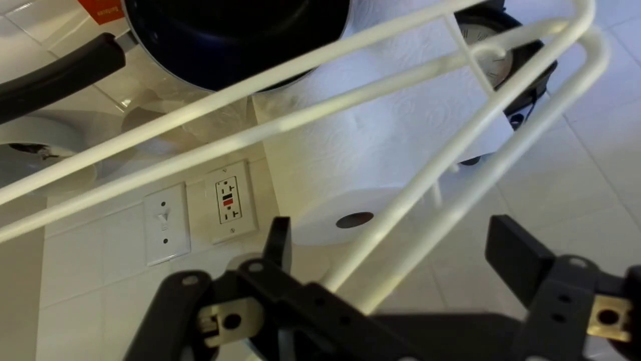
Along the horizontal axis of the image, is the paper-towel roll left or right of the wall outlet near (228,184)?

right

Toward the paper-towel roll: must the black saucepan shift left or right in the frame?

right

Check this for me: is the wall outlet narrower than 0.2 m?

Yes

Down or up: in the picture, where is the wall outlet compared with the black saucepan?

down

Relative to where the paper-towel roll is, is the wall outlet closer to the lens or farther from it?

farther

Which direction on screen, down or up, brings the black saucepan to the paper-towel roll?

down

